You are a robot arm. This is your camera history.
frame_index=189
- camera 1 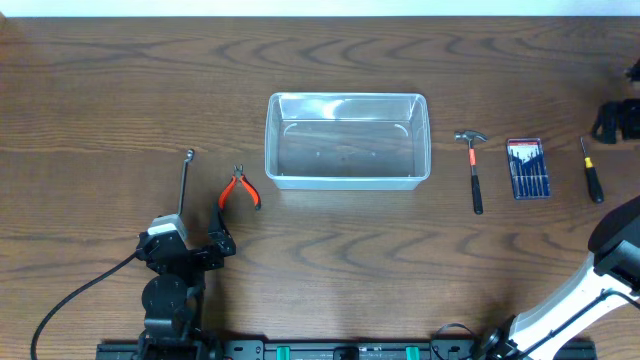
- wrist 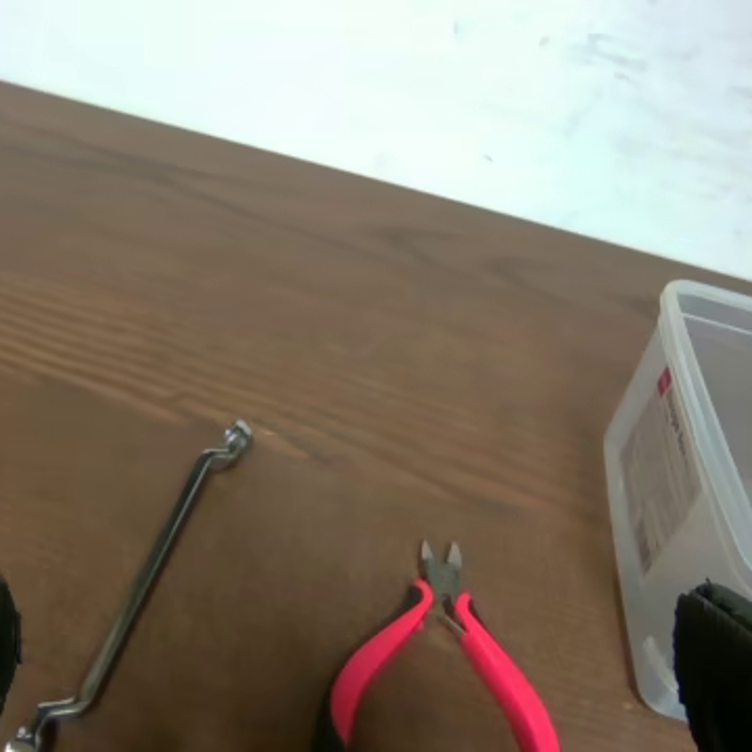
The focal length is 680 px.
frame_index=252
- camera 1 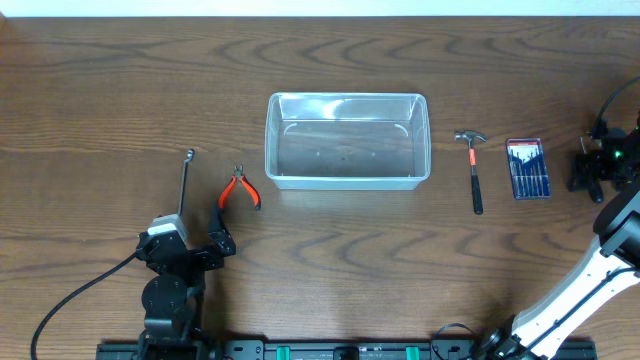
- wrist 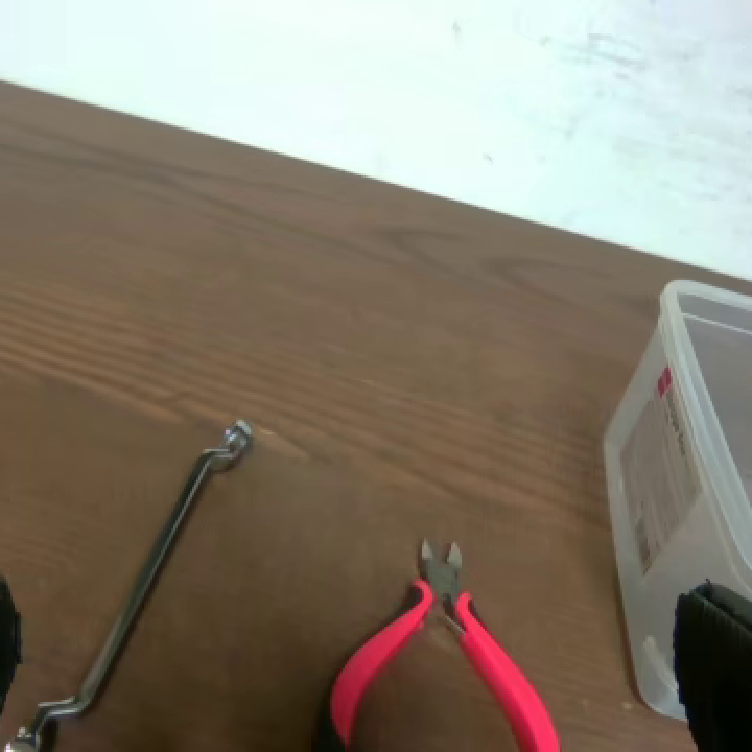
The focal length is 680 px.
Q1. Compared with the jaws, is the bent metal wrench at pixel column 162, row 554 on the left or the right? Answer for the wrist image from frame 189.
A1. left

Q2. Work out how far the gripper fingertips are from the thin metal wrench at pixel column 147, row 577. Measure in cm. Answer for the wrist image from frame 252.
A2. 19.3

